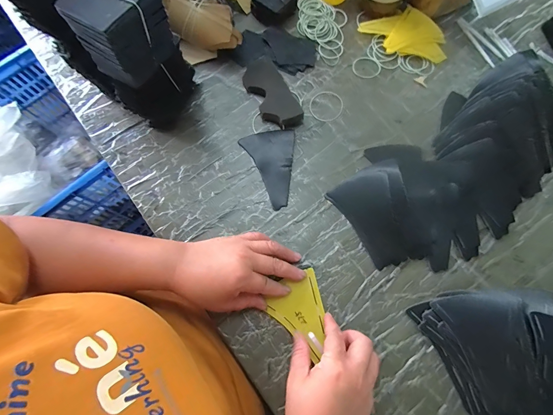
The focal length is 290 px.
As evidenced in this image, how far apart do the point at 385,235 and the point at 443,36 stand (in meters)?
0.374

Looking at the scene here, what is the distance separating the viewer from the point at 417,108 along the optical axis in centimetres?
45.5

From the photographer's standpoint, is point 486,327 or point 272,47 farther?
point 272,47

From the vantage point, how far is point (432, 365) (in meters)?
0.358

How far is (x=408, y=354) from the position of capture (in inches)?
14.25

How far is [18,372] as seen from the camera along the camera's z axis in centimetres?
18.3

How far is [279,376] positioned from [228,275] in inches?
5.57

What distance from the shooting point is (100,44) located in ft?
0.959

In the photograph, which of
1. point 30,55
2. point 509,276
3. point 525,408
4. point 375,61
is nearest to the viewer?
point 525,408

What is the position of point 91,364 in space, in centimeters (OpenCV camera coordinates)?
(-13.0, 10.9, 21.2)

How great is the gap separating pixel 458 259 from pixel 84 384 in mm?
418

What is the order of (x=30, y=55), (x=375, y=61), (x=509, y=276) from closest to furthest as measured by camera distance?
1. (x=509, y=276)
2. (x=375, y=61)
3. (x=30, y=55)

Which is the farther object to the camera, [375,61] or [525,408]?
[375,61]

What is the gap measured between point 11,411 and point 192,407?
121 mm

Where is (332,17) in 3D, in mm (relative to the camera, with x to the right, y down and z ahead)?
(101, -341, 507)

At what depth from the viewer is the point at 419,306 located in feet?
1.223

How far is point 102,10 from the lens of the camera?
27.9 cm

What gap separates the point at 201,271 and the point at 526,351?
1.186 feet

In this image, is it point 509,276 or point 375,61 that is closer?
point 509,276

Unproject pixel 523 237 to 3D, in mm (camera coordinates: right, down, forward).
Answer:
(340, 41, 398)

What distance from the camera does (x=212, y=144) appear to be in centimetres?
44.9

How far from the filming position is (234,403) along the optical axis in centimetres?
36.1

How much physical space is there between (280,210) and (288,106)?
0.520 feet
